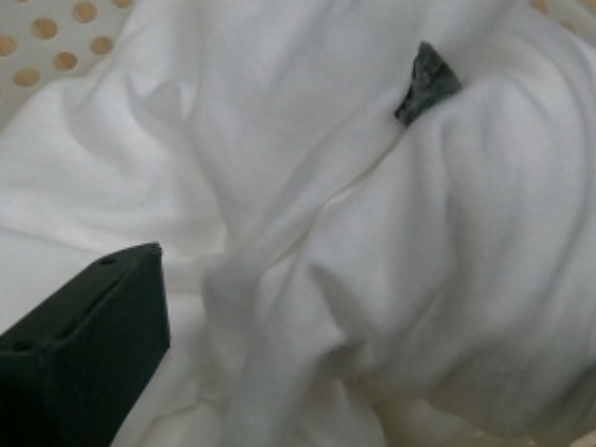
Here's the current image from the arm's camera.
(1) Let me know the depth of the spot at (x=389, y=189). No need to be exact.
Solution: Roughly 6 centimeters.
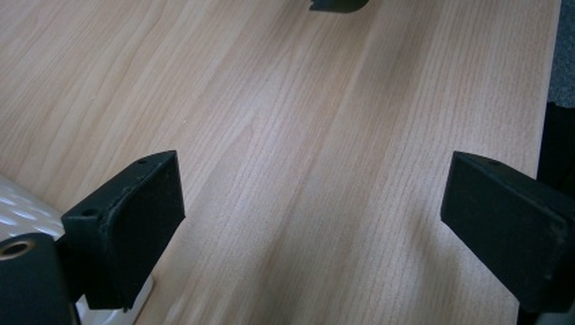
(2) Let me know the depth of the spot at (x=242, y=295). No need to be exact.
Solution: Roughly 12 centimeters.
